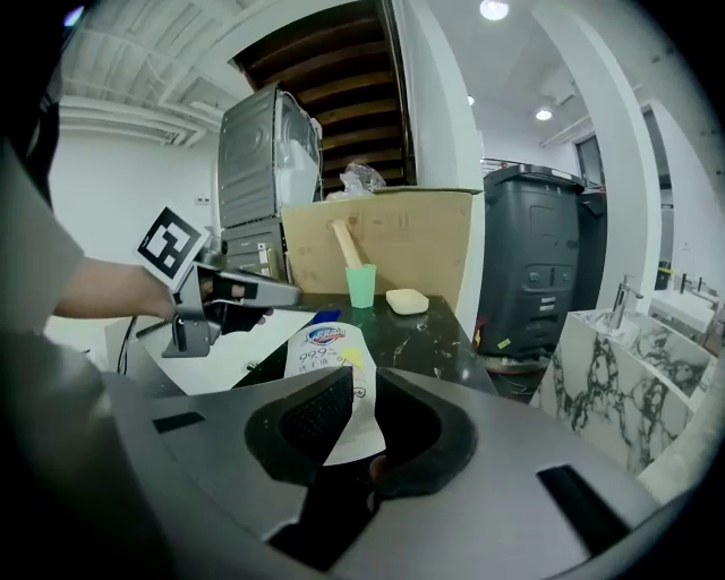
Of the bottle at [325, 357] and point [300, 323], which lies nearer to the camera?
bottle at [325, 357]

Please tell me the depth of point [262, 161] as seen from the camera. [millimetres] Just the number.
706

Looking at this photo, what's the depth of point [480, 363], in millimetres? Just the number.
181

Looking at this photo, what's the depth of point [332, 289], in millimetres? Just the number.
507

